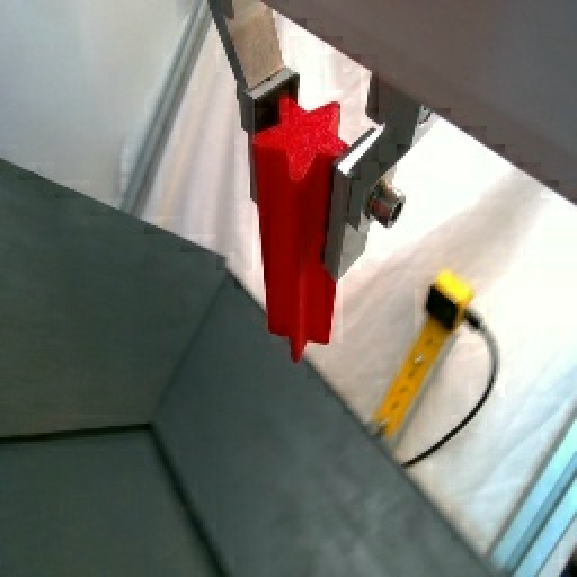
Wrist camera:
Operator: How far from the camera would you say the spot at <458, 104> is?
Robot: About 6.8 cm
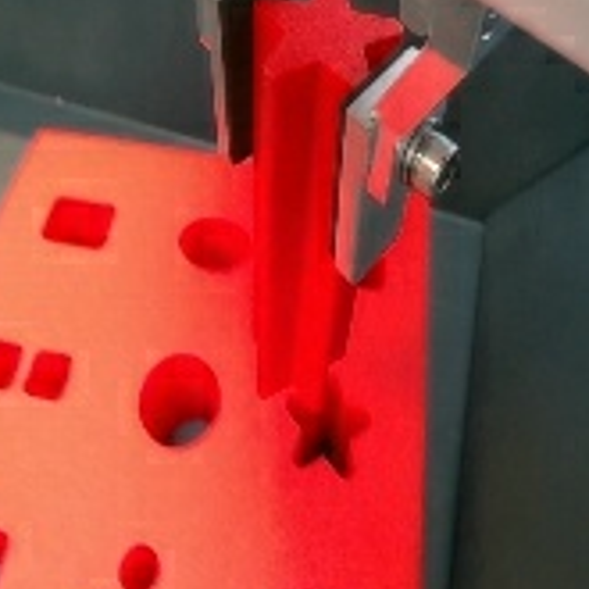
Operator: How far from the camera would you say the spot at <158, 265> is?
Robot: About 28.2 cm
